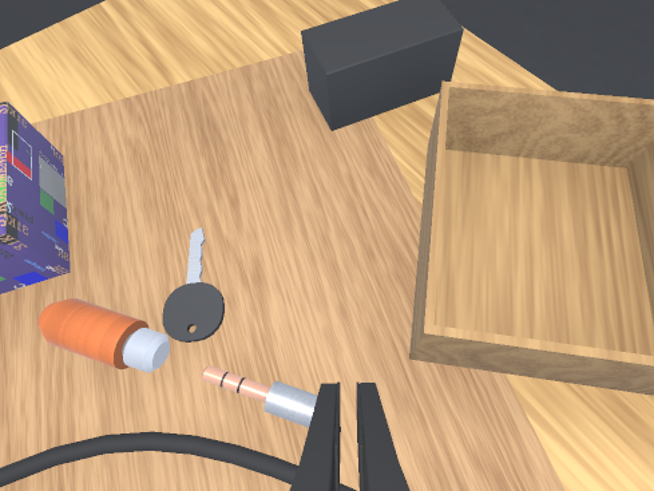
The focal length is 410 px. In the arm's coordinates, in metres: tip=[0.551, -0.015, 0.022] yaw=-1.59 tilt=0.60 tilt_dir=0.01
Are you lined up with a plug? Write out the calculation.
Plug: pixel (273, 396)
Where the gripper would land, going straight down: (351, 415)
Error right in the picture ≈ -0.030 m
Error up in the picture ≈ 0.007 m
Picture right, in the arm's axes = (cos(yaw), sin(yaw)) = (cos(-1.59), sin(-1.59)) = (-0.019, -1.000)
Picture up, in the arm's axes = (-sin(yaw), cos(yaw)) = (1.000, -0.019)
Move = error right × picture right + error up × picture up = -0.030 × (-0.019, -1.000) + 0.007 × (1.000, -0.019) = (0.008, 0.030) m
Goal = tip + move = (0.551, -0.015) + (0.008, 0.030) = (0.559, 0.015) m
Distance to move = √(0.008² + 0.030²) = 0.031 m
Lined up (within 0.02 m)? 0.031 ≥ 0.02, so no
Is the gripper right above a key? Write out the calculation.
Key: pixel (194, 301)
Where the gripper would land, going straight down: (351, 415)
Error right in the picture ≈ -0.071 m
Error up in the picture ≈ 0.050 m
Picture right, in the arm's axes = (cos(yaw), sin(yaw)) = (cos(-1.59), sin(-1.59)) = (-0.019, -1.000)
Picture up, in the arm's axes = (-sin(yaw), cos(yaw)) = (1.000, -0.019)
Move = error right × picture right + error up × picture up = -0.071 × (-0.019, -1.000) + 0.050 × (1.000, -0.019) = (0.051, 0.070) m
Goal = tip + move = (0.551, -0.015) + (0.051, 0.070) = (0.602, 0.055) m
Distance to move = √(0.051² + 0.070²) = 0.087 m
Lined up (within 0.02 m)? 0.087 ≥ 0.02, so no
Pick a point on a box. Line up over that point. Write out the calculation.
Box: pixel (380, 58)
Where the gripper would land, going straight down: (351, 415)
Error right in the picture ≈ 0.018 m
Error up in the picture ≈ 0.161 m
Picture right, in the arm's axes = (cos(yaw), sin(yaw)) = (cos(-1.59), sin(-1.59)) = (-0.019, -1.000)
Picture up, in the arm's axes = (-sin(yaw), cos(yaw)) = (1.000, -0.019)
Move = error right × picture right + error up × picture up = 0.018 × (-0.019, -1.000) + 0.161 × (1.000, -0.019) = (0.161, -0.021) m
Goal = tip + move = (0.551, -0.015) + (0.161, -0.021) = (0.712, -0.036) m
Distance to move = √(0.161² + (-0.021)²) = 0.162 m
Already lined up (within 0.02 m)? 0.162 ≥ 0.02, so no
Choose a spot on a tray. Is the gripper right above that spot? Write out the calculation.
Tray: pixel (577, 245)
Where the gripper would land, going straight down: (351, 415)
Error right in the picture ≈ 0.110 m
Error up in the picture ≈ 0.074 m
Picture right, in the arm's axes = (cos(yaw), sin(yaw)) = (cos(-1.59), sin(-1.59)) = (-0.019, -1.000)
Picture up, in the arm's axes = (-sin(yaw), cos(yaw)) = (1.000, -0.019)
Move = error right × picture right + error up × picture up = 0.110 × (-0.019, -1.000) + 0.074 × (1.000, -0.019) = (0.072, -0.111) m
Goal = tip + move = (0.551, -0.015) + (0.072, -0.111) = (0.623, -0.126) m
Distance to move = √(0.072² + (-0.111)²) = 0.132 m
Lined up (within 0.02 m)? 0.132 ≥ 0.02, so no
